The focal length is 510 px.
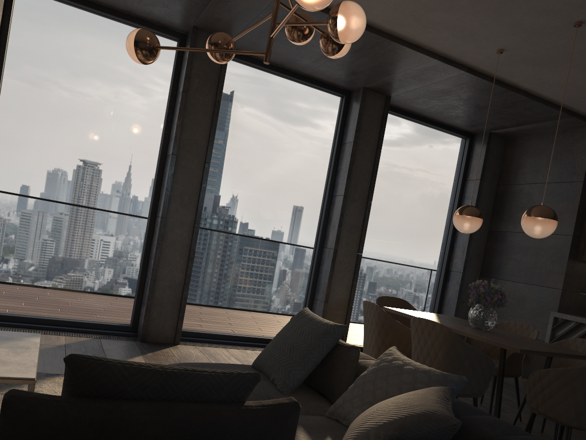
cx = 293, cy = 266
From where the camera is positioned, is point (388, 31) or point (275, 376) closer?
point (275, 376)

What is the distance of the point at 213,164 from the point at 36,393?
13.9 ft

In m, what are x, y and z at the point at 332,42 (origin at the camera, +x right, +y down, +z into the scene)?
(0.23, -1.28, 2.90)

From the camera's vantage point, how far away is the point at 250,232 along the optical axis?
5.49 meters

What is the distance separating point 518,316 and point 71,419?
5750 mm

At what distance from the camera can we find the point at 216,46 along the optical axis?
10.3 ft

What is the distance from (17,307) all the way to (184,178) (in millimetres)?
1931

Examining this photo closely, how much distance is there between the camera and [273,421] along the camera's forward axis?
1.43 m

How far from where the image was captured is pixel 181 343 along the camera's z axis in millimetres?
5049

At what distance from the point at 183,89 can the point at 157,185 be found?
0.94m

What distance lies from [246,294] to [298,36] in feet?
9.94

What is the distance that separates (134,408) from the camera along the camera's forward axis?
4.19 feet

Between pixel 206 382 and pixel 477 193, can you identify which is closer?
pixel 206 382

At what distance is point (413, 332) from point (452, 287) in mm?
3364

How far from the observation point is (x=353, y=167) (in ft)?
18.5

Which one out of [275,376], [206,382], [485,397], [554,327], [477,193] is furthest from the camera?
[477,193]

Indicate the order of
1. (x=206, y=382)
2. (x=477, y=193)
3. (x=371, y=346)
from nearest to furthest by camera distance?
(x=206, y=382) < (x=371, y=346) < (x=477, y=193)

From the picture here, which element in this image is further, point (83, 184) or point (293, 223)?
point (293, 223)

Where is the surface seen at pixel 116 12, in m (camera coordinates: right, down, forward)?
(-1.63, -2.34, 4.66)

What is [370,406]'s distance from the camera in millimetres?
2196

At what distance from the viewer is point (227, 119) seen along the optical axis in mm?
5245

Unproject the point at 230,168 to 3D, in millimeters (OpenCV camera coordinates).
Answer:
(-659, -1032, 5314)

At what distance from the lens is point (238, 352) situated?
511 centimetres
